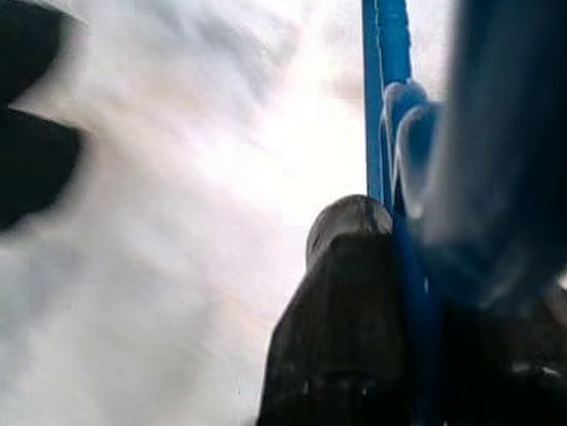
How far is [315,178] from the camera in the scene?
69.9 cm

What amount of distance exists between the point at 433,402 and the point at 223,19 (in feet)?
2.53

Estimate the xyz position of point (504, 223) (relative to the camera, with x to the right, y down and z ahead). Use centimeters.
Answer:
(3.1, 0.1, 7.4)

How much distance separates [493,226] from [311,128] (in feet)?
2.14

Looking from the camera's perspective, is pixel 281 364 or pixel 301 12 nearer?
pixel 281 364

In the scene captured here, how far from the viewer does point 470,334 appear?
0.224ft

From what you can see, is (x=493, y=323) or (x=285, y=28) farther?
(x=285, y=28)

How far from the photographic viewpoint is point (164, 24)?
778 millimetres

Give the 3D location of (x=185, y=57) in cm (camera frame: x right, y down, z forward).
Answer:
(-13.8, -22.0, 75.8)

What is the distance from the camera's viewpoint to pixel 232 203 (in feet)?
2.30

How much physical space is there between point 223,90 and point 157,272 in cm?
26.0

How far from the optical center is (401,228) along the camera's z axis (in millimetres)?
78

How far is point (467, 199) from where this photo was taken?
7.6 centimetres

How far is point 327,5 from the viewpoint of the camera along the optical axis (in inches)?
29.92

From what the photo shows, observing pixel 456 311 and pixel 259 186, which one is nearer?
pixel 456 311

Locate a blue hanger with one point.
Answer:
(385,32)

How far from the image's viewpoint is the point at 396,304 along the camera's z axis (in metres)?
0.07

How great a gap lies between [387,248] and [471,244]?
0.01 meters
